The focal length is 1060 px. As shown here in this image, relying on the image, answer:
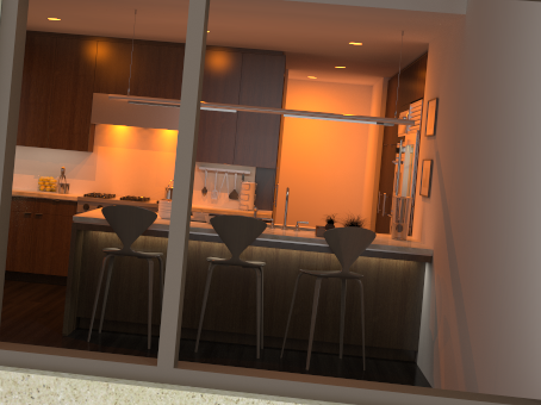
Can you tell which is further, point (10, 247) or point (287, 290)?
point (10, 247)

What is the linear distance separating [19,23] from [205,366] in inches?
60.7

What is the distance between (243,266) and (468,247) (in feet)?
6.52

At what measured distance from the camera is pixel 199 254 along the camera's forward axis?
8.27 meters

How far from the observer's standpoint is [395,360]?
8364 mm

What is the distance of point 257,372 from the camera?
13.7 feet

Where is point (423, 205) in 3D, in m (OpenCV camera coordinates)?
(1.23, 0.02, 8.65)

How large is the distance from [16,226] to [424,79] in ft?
14.2

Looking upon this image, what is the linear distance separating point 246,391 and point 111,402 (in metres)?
0.51

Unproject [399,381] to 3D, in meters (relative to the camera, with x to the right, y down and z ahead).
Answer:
(0.90, 1.25, 7.55)

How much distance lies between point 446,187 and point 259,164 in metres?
3.63

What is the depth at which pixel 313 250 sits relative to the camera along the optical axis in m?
7.95

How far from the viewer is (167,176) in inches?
442

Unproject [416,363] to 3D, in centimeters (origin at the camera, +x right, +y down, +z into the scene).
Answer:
(112, 124, 830)

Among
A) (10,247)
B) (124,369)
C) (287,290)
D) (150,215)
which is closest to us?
(124,369)

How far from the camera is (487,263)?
589 centimetres

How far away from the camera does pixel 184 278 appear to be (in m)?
4.18

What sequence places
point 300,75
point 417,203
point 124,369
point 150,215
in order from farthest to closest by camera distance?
point 300,75, point 417,203, point 150,215, point 124,369

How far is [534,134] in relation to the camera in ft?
16.6

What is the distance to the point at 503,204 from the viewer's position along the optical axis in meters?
5.61

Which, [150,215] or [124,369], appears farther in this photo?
[150,215]

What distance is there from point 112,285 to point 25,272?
2.66 m

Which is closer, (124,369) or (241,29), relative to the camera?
(124,369)
